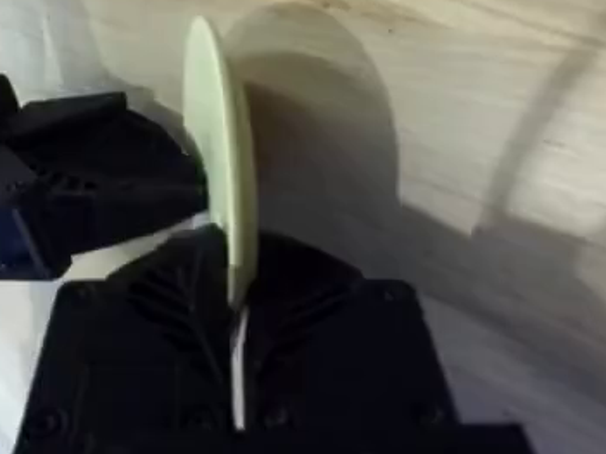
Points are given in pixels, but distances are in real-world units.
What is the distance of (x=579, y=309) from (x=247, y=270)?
8.8cm

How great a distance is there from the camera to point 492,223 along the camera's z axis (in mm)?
186

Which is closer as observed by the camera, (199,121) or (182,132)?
(199,121)

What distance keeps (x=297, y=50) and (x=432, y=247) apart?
0.264ft

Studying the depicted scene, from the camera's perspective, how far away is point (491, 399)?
199 millimetres

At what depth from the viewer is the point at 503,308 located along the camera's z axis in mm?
190

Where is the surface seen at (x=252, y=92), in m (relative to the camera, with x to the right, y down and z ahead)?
(-0.019, -0.051, 0.234)

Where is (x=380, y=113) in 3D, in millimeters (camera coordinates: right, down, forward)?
(24, -36, 201)

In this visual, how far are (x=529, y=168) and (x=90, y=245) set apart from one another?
0.478ft

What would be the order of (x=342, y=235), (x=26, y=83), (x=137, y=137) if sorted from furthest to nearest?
(x=26, y=83) > (x=137, y=137) > (x=342, y=235)

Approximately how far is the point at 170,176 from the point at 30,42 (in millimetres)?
172

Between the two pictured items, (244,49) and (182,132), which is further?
(182,132)

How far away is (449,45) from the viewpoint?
7.17 inches

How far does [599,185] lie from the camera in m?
0.166

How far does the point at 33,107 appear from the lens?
0.267 meters

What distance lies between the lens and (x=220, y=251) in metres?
0.167

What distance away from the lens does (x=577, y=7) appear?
0.159 metres

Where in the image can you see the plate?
[223, 166]
